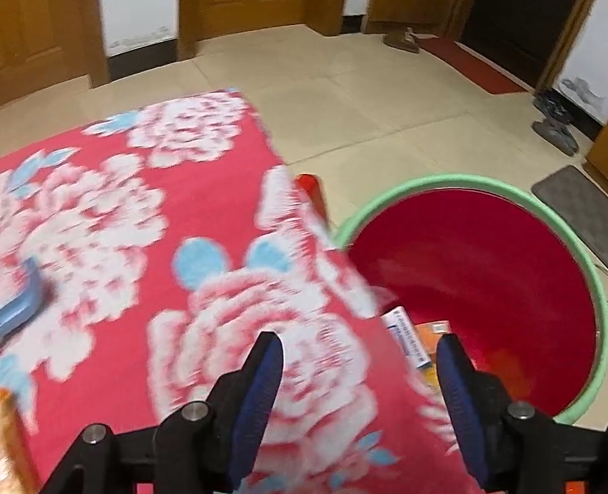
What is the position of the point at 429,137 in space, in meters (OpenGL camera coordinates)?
(0.479, 0.430, -1.309)

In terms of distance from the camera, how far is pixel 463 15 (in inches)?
82.56

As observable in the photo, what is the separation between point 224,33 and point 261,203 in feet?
6.545

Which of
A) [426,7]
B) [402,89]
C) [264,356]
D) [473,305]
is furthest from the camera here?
[426,7]

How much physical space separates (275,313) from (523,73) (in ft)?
8.500

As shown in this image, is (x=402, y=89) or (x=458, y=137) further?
(x=402, y=89)

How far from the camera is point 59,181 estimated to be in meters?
0.248

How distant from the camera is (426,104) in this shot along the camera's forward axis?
149.0 centimetres

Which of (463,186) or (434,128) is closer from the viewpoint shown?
(463,186)

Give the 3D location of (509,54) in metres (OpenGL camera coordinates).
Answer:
(1.369, 1.353, -1.969)

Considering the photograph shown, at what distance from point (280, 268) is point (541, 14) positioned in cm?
254.4

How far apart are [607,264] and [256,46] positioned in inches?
75.44

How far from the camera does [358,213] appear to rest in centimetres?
29.7

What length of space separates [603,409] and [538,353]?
0.726 meters

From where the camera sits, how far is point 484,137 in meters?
1.370

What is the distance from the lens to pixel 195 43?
1580 mm

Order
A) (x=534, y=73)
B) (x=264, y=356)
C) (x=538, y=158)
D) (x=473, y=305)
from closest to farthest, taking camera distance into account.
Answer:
(x=264, y=356)
(x=473, y=305)
(x=538, y=158)
(x=534, y=73)

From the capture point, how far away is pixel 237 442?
75 millimetres

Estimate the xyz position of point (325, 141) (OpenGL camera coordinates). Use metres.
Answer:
(0.066, 0.364, -1.222)

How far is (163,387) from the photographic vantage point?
0.165 metres

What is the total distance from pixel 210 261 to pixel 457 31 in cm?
282.0

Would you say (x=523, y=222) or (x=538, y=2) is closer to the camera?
(x=523, y=222)

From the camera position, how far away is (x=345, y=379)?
0.175 metres
